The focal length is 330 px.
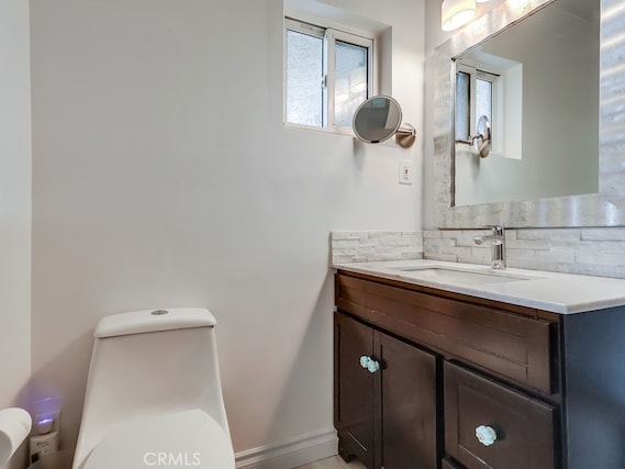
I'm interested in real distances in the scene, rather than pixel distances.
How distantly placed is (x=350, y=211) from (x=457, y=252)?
0.53m

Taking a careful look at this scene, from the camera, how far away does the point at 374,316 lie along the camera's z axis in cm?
124

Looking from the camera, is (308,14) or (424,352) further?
(308,14)

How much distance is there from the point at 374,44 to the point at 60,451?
216 centimetres

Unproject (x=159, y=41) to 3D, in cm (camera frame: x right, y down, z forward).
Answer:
(-56, -71, 119)

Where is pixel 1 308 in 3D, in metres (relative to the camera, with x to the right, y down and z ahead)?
(-0.84, 0.20, 0.86)

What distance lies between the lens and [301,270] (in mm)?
1441

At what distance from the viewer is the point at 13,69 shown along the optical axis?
93 centimetres

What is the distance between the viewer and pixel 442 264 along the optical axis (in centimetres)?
152

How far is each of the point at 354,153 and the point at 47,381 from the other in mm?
1462

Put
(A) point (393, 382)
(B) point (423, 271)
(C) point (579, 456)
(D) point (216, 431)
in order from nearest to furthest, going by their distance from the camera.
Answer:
(C) point (579, 456) → (D) point (216, 431) → (A) point (393, 382) → (B) point (423, 271)

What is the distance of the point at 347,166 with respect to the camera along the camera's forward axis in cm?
154

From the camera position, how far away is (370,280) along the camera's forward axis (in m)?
1.27

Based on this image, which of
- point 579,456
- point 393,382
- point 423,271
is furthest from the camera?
point 423,271

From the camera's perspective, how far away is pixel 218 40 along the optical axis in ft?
4.20

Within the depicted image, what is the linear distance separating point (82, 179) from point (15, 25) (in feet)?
1.54

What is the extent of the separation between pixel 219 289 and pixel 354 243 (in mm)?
635

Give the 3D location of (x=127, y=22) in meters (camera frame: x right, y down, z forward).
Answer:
(-0.65, -0.75, 1.14)

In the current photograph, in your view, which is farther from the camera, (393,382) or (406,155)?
(406,155)

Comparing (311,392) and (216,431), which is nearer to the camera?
(216,431)

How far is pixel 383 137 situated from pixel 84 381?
1.52 meters

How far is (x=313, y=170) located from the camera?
1458 mm

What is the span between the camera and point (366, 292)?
128 centimetres
